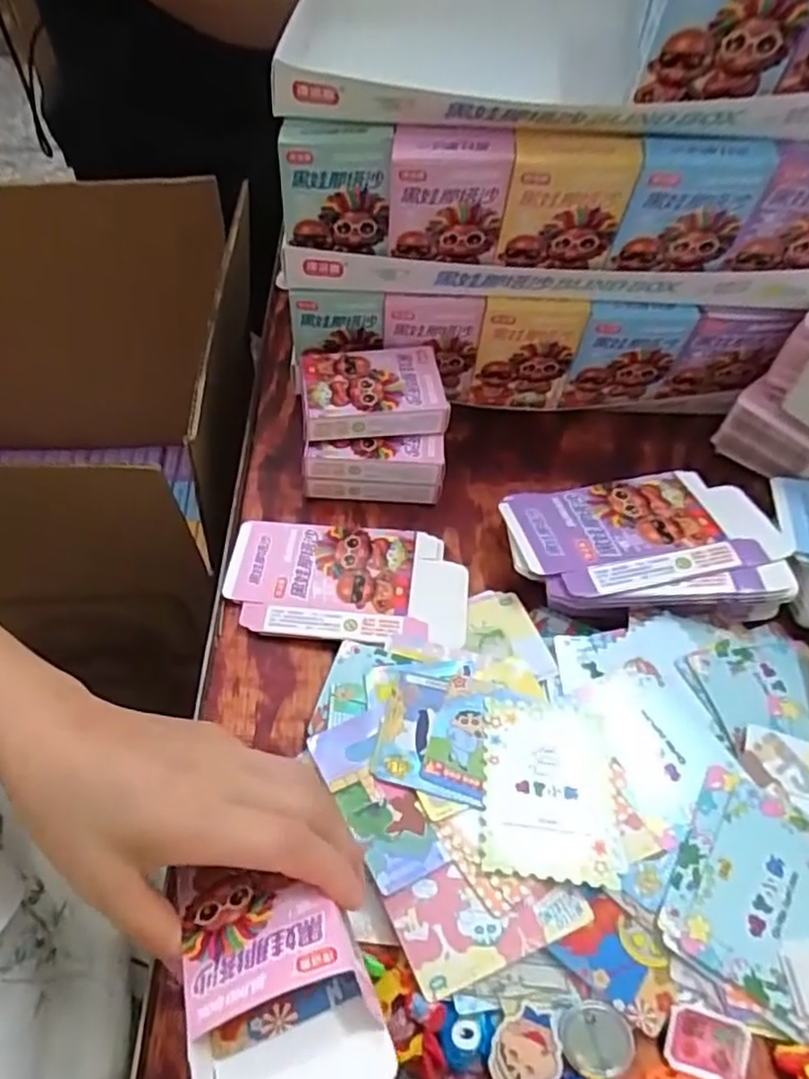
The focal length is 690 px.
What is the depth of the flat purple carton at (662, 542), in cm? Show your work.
Endpoints: (513, 564), (775, 526)
Physical span ~ 16.2 cm
Span in pixels = sqrt((775 - 513)**2 + (564 - 526)**2) = 265 px
Depth = focal length * physical span / span in pixels = 690 * 16.2 / 265 = 42.2 cm
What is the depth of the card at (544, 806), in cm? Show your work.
Endpoints: (555, 702), (555, 882)
Physical span ~ 9.1 cm
Span in pixels = 882 - 702 = 180 px
Depth = focal length * physical span / span in pixels = 690 * 9.1 / 180 = 34.9 cm
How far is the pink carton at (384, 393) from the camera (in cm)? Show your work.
Endpoints: (301, 398), (444, 389)
Physical span ~ 9.6 cm
Span in pixels = sqrt((444 - 301)**2 + (398 - 389)**2) = 143 px
Depth = focal length * physical span / span in pixels = 690 * 9.6 / 143 = 46.3 cm
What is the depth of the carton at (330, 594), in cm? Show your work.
Endpoints: (224, 575), (468, 594)
Physical span ~ 15.5 cm
Span in pixels = sqrt((468 - 224)**2 + (594 - 575)**2) = 245 px
Depth = focal length * physical span / span in pixels = 690 * 15.5 / 245 = 43.7 cm
